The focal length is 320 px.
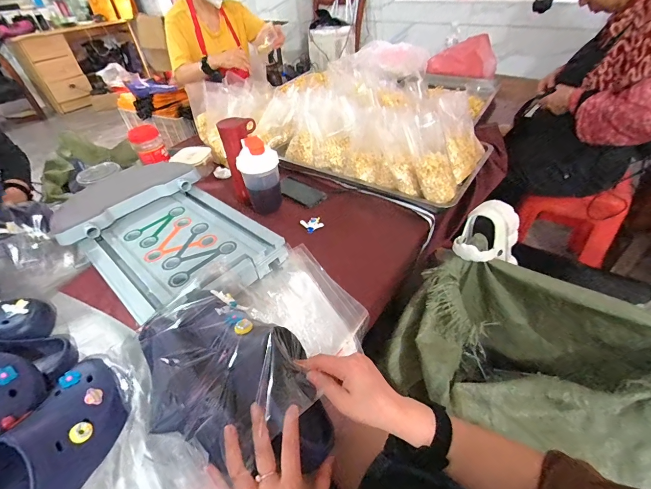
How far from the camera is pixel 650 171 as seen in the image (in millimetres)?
1133

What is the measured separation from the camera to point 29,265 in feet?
2.48

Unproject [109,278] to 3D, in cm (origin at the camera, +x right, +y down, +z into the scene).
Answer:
(-42.4, 6.7, 62.4)

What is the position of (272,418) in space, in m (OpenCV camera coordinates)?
(-0.062, 0.203, 0.372)

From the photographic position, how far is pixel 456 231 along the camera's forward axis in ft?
3.53

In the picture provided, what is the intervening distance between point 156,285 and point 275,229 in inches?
12.30

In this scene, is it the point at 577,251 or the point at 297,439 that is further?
the point at 577,251

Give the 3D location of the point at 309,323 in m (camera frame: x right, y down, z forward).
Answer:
(-0.029, 0.141, 0.567)

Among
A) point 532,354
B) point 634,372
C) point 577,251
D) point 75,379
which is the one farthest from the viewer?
point 577,251

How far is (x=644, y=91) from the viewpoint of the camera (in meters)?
0.80

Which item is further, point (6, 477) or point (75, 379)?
point (75, 379)

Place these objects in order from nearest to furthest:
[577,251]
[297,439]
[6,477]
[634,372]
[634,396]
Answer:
[297,439] < [6,477] < [634,396] < [634,372] < [577,251]

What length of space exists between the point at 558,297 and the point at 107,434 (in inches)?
32.63

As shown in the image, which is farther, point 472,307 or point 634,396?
point 472,307

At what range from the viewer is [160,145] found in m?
1.07

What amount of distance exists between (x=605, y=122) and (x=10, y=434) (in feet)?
4.62

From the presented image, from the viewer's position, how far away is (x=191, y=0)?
53.10 inches

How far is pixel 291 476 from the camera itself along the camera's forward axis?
1.103ft

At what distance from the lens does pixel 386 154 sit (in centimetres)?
78.2

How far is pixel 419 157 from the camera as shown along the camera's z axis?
30.32 inches

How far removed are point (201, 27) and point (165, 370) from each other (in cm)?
152.0

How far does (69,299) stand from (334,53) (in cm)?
252.4

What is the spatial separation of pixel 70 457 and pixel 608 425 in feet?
2.79
